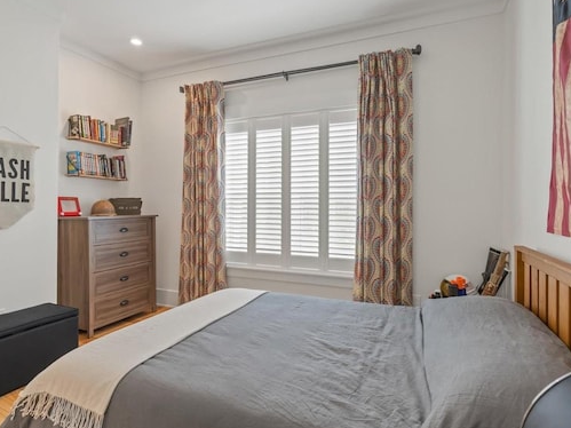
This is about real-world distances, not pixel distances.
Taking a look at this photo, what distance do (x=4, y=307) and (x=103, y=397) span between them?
2104mm

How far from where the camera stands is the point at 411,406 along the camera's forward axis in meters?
1.05

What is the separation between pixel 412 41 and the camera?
305 cm

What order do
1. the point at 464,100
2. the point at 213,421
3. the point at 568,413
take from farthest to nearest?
the point at 464,100 > the point at 213,421 > the point at 568,413

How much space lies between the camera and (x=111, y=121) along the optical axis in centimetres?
396

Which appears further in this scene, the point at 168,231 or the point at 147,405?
the point at 168,231

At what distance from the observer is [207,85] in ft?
12.3

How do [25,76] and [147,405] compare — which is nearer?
[147,405]

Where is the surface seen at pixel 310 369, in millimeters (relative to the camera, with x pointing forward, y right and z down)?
(1294, 96, 592)

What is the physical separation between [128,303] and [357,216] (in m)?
2.55

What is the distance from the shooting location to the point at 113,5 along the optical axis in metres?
2.85

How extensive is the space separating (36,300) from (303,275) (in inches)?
92.7

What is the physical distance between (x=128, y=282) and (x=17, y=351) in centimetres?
135

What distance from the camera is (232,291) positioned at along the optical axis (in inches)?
92.4

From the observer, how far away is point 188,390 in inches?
43.7

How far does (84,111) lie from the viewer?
3647 millimetres

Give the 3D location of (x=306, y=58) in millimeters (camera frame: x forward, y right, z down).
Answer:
(3444, 209, -1576)

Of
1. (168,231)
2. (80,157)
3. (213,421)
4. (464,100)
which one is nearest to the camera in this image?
(213,421)

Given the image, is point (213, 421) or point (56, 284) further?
point (56, 284)

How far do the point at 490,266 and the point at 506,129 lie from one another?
109cm

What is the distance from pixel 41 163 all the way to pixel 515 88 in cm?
374

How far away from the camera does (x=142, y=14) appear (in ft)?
9.83

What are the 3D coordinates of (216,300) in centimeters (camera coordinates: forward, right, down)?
(212, -43, 54)
